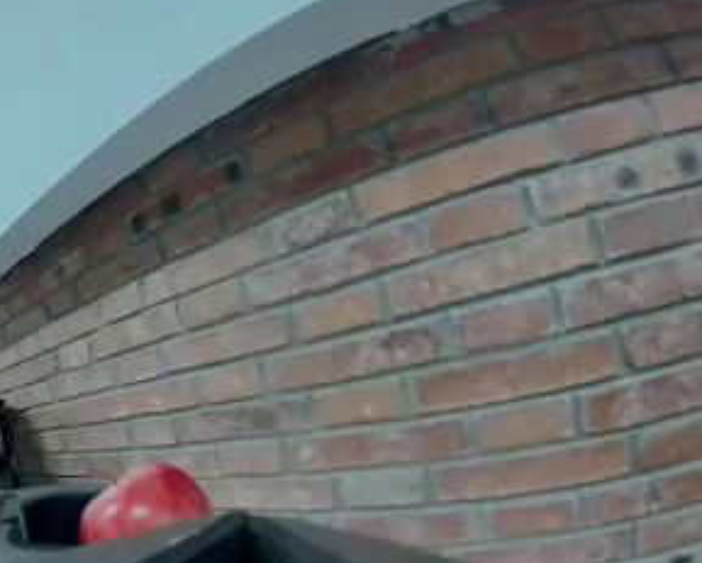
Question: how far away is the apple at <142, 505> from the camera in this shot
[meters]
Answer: 0.154 meters

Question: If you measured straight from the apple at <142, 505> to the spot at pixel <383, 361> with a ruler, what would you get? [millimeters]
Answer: 314 millimeters

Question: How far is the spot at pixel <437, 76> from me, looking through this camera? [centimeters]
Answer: 41.9 centimeters

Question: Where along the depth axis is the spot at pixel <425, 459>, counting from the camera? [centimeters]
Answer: 41.0 centimeters

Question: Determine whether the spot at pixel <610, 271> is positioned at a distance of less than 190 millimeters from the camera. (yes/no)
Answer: no

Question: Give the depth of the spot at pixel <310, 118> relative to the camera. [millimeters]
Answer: 457 millimeters

